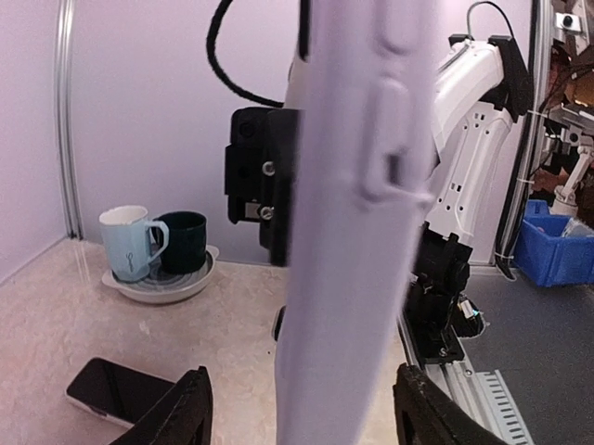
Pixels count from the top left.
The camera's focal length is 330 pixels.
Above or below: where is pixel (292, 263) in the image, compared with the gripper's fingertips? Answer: Above.
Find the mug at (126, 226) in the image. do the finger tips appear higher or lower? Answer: Lower.
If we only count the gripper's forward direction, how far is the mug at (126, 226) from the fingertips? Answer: 33.6 cm.
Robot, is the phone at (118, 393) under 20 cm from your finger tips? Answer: No
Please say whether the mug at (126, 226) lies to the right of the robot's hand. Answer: No
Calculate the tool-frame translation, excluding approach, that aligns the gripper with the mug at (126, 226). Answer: Left 25.4 cm, down 11.3 cm.
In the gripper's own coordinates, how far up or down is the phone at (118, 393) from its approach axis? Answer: Down 20.7 cm.
